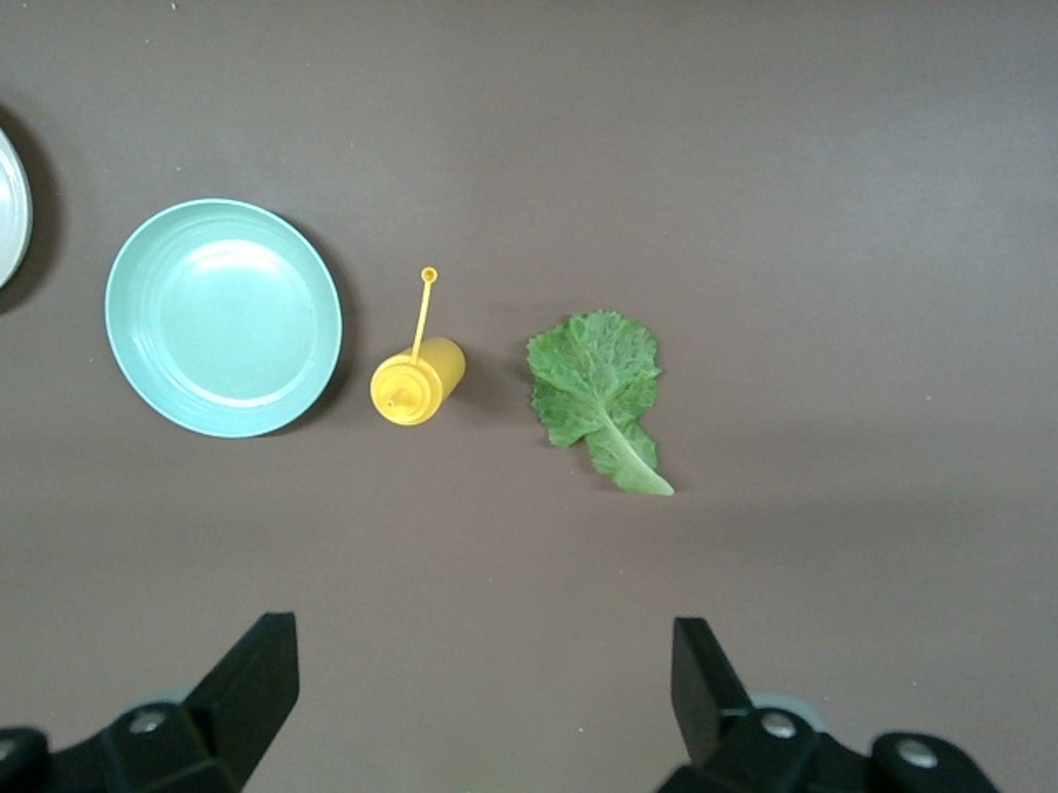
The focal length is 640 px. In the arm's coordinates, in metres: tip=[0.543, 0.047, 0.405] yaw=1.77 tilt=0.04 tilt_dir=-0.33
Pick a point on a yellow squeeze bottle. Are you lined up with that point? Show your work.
Yellow squeeze bottle: pixel (414, 380)
Spot straight below the gripper: (525, 399)
Gap right in the picture ≈ -0.067 m
Gap up in the picture ≈ 0.036 m
Picture right, in the arm's axes = (cos(yaw), sin(yaw)) = (cos(1.77), sin(1.77)) = (-0.198, 0.980)
Picture up, in the arm's axes = (-sin(yaw), cos(yaw)) = (-0.980, -0.198)
Move = gap right · picture right + gap up · picture up = -0.067 · (-0.198, 0.980) + 0.036 · (-0.980, -0.198) = (-0.022, -0.073) m
Goal = tip + move = (0.543, 0.047) + (-0.022, -0.073) = (0.521, -0.026) m
Distance to move = √((-0.022)² + (-0.073)²) = 0.076 m
Lined up (within 0.02 m)? 0.076 ≥ 0.02, so no
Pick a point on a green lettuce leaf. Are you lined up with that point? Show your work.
Green lettuce leaf: pixel (592, 364)
Spot straight below the gripper: (525, 399)
Gap right in the picture ≈ 0.059 m
Gap up in the picture ≈ 0.032 m
Picture right, in the arm's axes = (cos(yaw), sin(yaw)) = (cos(1.77), sin(1.77)) = (-0.198, 0.980)
Picture up, in the arm's axes = (-sin(yaw), cos(yaw)) = (-0.980, -0.198)
Move = gap right · picture right + gap up · picture up = 0.059 · (-0.198, 0.980) + 0.032 · (-0.980, -0.198) = (-0.043, 0.051) m
Goal = tip + move = (0.543, 0.047) + (-0.043, 0.051) = (0.500, 0.098) m
Distance to move = √((-0.043)² + 0.051²) = 0.067 m
Lined up (within 0.02 m)? 0.067 ≥ 0.02, so no
